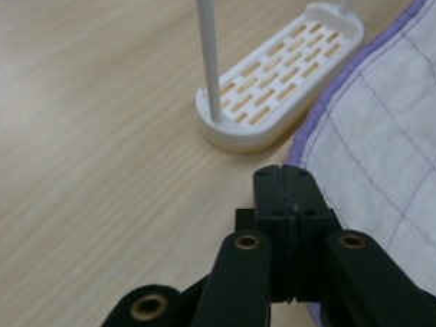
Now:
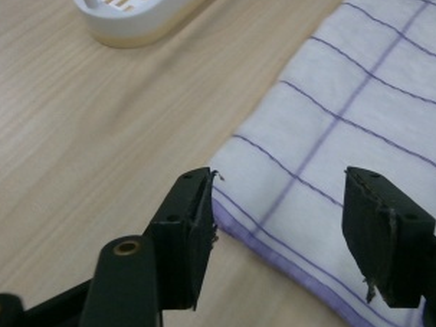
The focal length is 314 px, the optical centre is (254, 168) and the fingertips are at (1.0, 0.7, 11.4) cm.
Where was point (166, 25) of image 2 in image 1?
[274, 137]
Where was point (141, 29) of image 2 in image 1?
[256, 142]
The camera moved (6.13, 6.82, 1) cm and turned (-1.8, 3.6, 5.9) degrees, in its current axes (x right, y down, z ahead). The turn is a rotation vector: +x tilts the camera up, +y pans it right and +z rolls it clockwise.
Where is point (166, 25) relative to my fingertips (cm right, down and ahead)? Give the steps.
Same point in image 1: (274, 137)
Lens distortion: small
Corrected for the turn = (274, 137) rotated by (1.8, -3.6, -5.9) degrees = (251, 126)
Parallax in y = 126 - 25 = 101 px
Pixels from centre = 126 - 168 = -42 px
Depth = (focal length * move down - pixels from centre * move ahead) / parallax = (314 * 6.82 - (-42) * 1) / 101 = (2141.48 - (-42)) / 101 = 2183.48 / 101 = 21.6 cm
Right of the camera ≈ -6.2 cm
Down from the camera ≈ -10.0 cm
Offset = (right, down, depth) - fingertips = (-6.2, -10.0, 21.6) - (1.0, 0.7, 11.4) = (-7.2, -10.7, 10.2) cm
If I closed now, would that point be between the fingertips? no
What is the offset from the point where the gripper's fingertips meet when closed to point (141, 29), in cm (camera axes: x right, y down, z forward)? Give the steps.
Same point in image 1: (256, 142)
Lens distortion: small
Corrected for the turn = (256, 142) rotated by (1.8, -3.6, -5.9) degrees = (233, 133)
Parallax in y = 133 - 29 = 104 px
Pixels from centre = 133 - 168 = -35 px
Depth = (focal length * move down - pixels from centre * move ahead) / parallax = (314 * 6.82 - (-35) * 1) / 104 = (2141.48 - (-35)) / 104 = 2176.48 / 104 = 20.9 cm
Right of the camera = (x - centre x) * depth / focal length = (141 - 254) * 20.9 / 314 = -7.5 cm
Down from the camera = (y - centre y) * depth / focal length = (29 - 168) * 20.9 / 314 = -9.3 cm
Offset = (right, down, depth) - fingertips = (-7.5, -9.3, 20.9) - (1.0, 0.7, 11.4) = (-8.5, -10.0, 9.5) cm
If I closed now, would that point be between the fingertips? no
